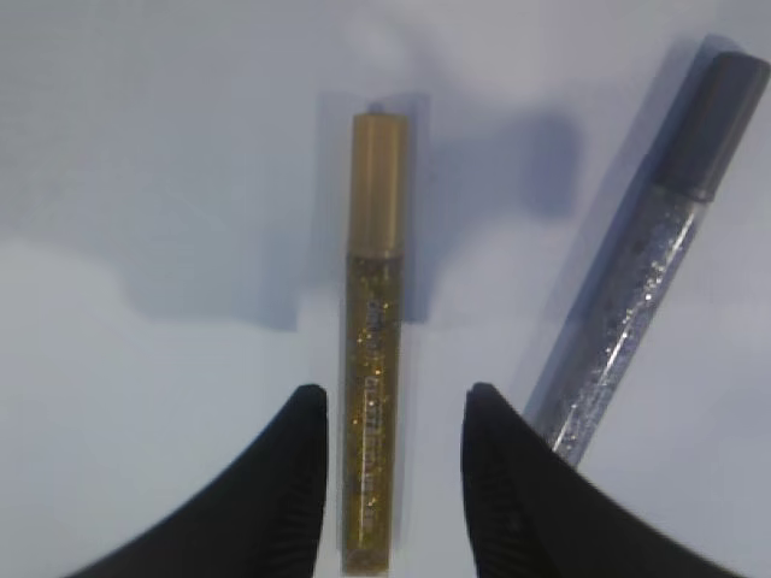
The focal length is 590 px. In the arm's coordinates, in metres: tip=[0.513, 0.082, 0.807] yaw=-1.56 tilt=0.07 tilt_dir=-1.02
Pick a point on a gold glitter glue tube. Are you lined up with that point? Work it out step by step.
Gold glitter glue tube: at (374, 363)
Going straight down, the gripper lands at: (389, 360)
Gap right in the image ≈ -0.003 m
Gap up in the image ≈ 0.000 m
Image right, in the arm's axes = (cos(yaw), sin(yaw)) = (cos(-1.56), sin(-1.56)) = (0.011, -1.000)
Image up, in the arm's axes = (-sin(yaw), cos(yaw)) = (1.000, 0.011)
Move = gap right × image right + gap up × image up = -0.003 × (0.011, -1.000) + 0.000 × (1.000, 0.011) = (0.000, 0.003) m
New position = tip + move = (0.513, 0.082) + (0.000, 0.003) = (0.513, 0.085) m
Distance to move = √(0.000² + 0.003²) = 0.003 m
Lined up (within 0.02 m)? 0.003 < 0.02, so yes
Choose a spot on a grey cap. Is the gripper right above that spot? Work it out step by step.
Grey cap: at (713, 127)
Going straight down, the gripper lands at: (389, 360)
Gap right in the image ≈ 0.075 m
Gap up in the image ≈ 0.056 m
Image right, in the arm's axes = (cos(yaw), sin(yaw)) = (cos(-1.56), sin(-1.56)) = (0.011, -1.000)
Image up, in the arm's axes = (-sin(yaw), cos(yaw)) = (1.000, 0.011)
Move = gap right × image right + gap up × image up = 0.075 × (0.011, -1.000) + 0.056 × (1.000, 0.011) = (0.057, -0.074) m
New position = tip + move = (0.513, 0.082) + (0.057, -0.074) = (0.570, 0.008) m
Distance to move = √(0.057² + (-0.074)²) = 0.093 m
Lined up (within 0.02 m)? 0.093 ≥ 0.02, so no
